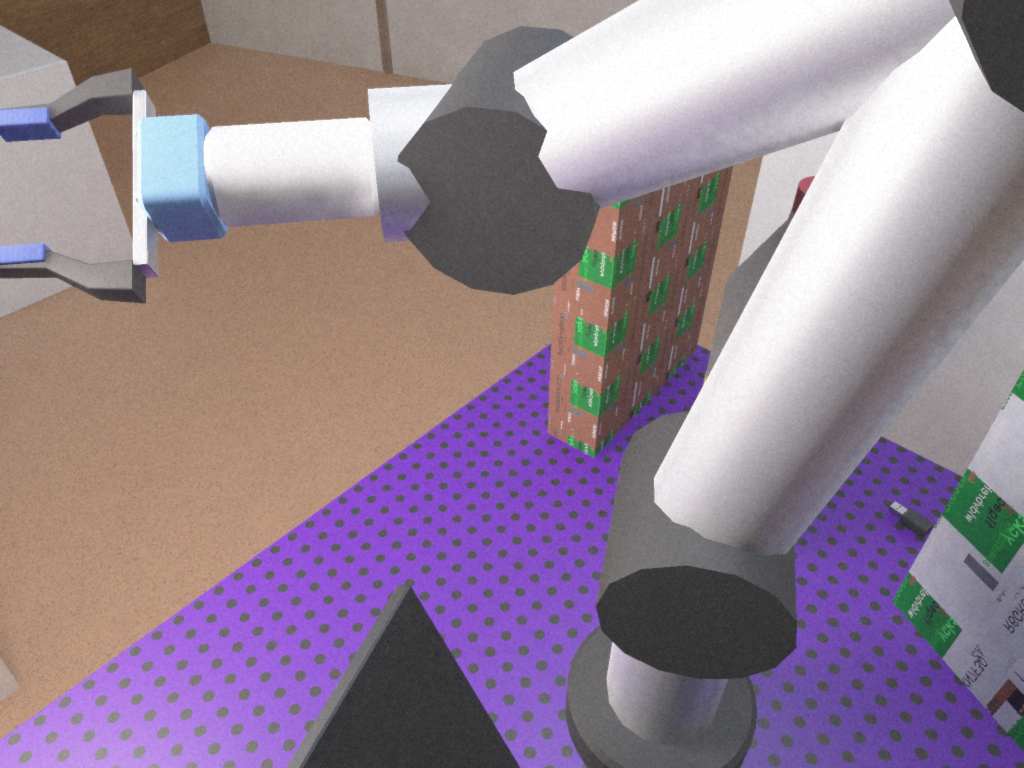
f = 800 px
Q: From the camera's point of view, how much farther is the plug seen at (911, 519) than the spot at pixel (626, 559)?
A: ~28.6 cm
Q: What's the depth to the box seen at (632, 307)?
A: ~65.4 cm
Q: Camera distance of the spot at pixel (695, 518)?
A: ~36.6 cm
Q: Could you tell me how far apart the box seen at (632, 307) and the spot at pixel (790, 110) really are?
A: ~38.6 cm
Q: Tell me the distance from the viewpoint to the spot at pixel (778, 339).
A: ~29.9 cm
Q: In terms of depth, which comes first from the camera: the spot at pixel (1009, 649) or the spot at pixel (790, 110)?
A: the spot at pixel (790, 110)
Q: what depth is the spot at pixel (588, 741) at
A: ~50.7 cm
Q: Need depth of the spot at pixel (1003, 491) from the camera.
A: ~49.5 cm
